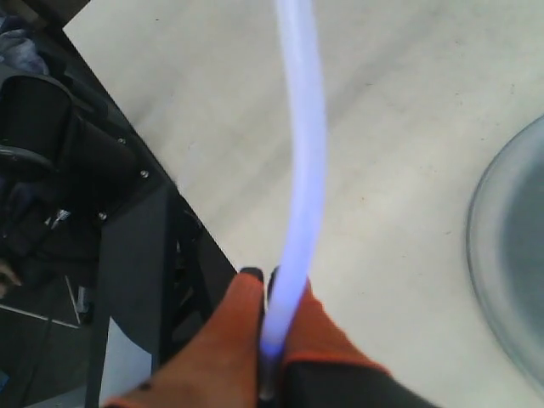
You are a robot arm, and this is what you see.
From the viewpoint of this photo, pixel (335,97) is 457 mm away.
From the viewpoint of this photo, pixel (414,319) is 331 mm away.
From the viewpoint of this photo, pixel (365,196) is 392 mm away.
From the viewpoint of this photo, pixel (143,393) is 61 mm away.
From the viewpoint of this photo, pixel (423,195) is 369 mm away.
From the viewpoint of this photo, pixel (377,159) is 403 mm away.
